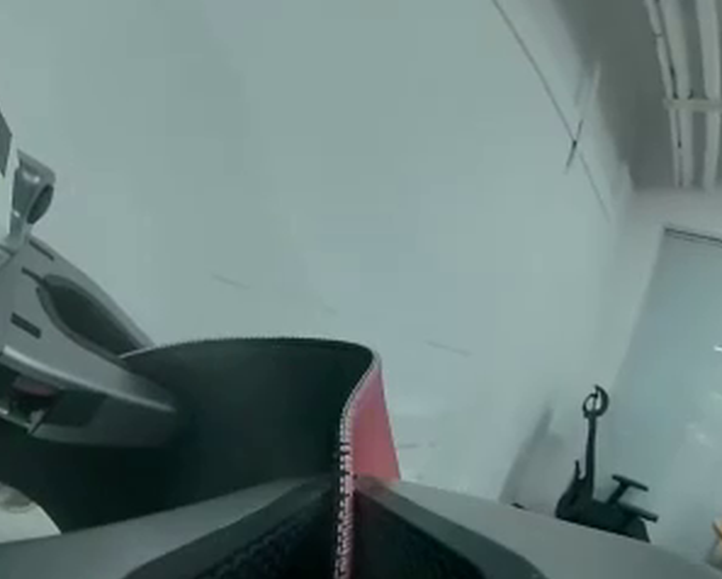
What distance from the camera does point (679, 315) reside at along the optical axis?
204.1cm

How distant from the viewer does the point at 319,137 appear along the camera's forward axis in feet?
2.40

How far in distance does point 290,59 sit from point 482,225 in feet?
2.63

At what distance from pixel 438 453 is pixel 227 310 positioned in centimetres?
109.4

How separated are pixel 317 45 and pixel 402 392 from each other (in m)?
0.97

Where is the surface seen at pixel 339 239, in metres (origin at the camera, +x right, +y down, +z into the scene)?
(-0.050, -0.114, 0.833)

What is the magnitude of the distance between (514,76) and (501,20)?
0.632 ft

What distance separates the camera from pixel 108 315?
170 millimetres

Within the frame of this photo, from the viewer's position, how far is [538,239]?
1478mm

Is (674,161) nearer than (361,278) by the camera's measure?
No

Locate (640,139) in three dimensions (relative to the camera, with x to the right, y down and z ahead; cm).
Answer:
(217.4, -116.7, 234.9)

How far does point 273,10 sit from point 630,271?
2765 mm

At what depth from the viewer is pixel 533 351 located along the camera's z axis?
5.764 feet

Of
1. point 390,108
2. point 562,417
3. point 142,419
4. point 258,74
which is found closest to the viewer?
point 142,419

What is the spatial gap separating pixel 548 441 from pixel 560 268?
138.9cm

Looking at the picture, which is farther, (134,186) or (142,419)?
(134,186)

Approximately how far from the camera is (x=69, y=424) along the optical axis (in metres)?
0.12

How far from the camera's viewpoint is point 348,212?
83.1 centimetres

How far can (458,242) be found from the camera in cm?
112.1

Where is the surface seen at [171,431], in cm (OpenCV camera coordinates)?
(-8.3, 6.3, 14.5)

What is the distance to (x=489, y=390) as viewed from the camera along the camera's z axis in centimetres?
153.6

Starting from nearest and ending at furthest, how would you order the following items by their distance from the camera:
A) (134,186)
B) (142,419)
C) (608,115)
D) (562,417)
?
(142,419)
(134,186)
(608,115)
(562,417)

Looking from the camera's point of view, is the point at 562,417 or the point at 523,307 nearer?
the point at 523,307
